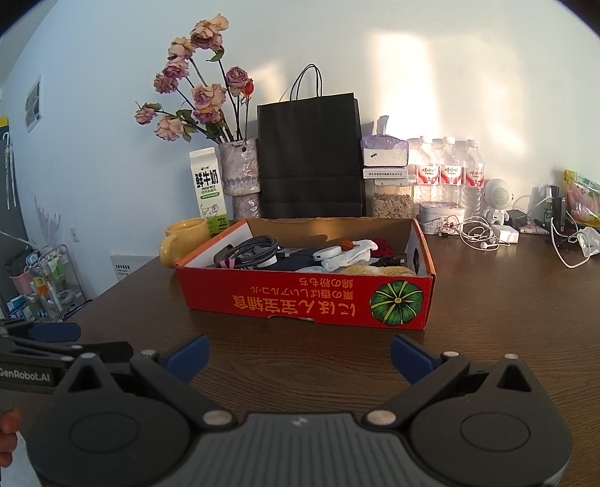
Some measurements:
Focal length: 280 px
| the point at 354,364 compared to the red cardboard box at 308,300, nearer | point at 354,364 |
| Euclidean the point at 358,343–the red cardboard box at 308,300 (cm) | 7 |
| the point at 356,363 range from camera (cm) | 27 |
